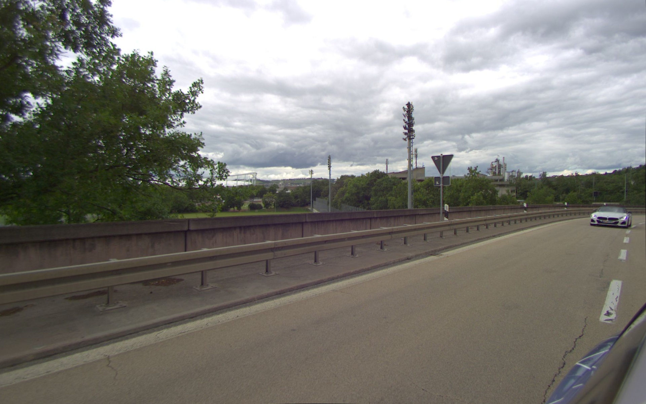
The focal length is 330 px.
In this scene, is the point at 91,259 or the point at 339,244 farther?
the point at 339,244

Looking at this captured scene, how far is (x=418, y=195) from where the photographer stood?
48.6m

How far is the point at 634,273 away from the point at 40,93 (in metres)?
11.0

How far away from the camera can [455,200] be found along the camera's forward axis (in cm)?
4542

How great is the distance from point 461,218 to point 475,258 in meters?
5.53

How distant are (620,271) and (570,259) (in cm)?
152

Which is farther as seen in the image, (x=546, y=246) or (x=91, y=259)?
(x=546, y=246)

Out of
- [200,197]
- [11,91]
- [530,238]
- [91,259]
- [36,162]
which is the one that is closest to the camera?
[91,259]

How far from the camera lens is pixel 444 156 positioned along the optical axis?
12.2 m

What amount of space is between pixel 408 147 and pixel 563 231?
97.0 ft

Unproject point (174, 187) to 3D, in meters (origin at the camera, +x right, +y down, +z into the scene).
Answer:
(-3.40, -0.25, 7.87)

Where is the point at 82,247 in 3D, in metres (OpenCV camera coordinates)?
(-3.57, 0.72, 5.05)

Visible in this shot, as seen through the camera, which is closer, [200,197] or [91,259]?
[91,259]

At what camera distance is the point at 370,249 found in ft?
30.2

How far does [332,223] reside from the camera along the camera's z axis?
9.22 meters

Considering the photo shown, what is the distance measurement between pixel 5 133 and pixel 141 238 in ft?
10.1

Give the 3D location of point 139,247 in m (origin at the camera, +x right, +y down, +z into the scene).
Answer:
(-3.01, 0.79, 5.62)

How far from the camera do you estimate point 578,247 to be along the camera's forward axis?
10.5 m

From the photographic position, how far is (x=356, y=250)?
352 inches

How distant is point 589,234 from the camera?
14.9 meters

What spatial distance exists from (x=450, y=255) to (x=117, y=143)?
817 centimetres

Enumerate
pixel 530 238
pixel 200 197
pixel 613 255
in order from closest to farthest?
pixel 200 197, pixel 613 255, pixel 530 238

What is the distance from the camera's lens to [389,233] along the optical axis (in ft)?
29.1
